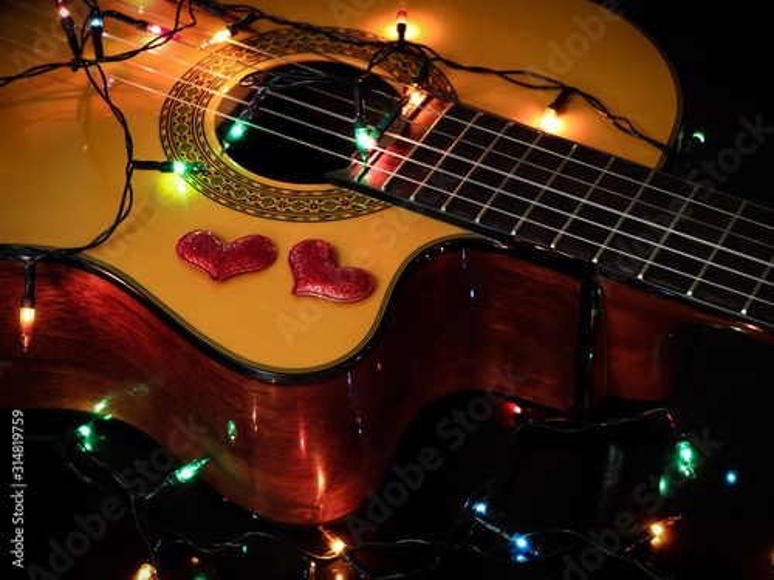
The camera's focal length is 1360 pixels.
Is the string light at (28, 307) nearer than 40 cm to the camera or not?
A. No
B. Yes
A
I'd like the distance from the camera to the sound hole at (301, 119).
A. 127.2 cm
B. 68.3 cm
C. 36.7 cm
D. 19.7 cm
B
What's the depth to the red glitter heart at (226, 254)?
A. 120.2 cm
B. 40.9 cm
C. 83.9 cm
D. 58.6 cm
D
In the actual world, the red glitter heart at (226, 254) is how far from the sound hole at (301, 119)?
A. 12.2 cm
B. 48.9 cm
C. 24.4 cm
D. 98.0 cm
A
